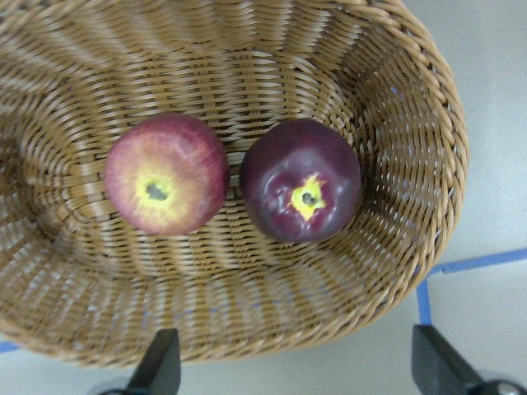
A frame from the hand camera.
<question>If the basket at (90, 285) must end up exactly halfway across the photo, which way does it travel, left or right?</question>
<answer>Right.</answer>
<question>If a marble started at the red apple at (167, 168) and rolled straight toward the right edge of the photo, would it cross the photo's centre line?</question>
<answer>Yes.</answer>
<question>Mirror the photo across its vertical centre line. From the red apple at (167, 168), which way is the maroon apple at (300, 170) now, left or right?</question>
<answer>Left.</answer>
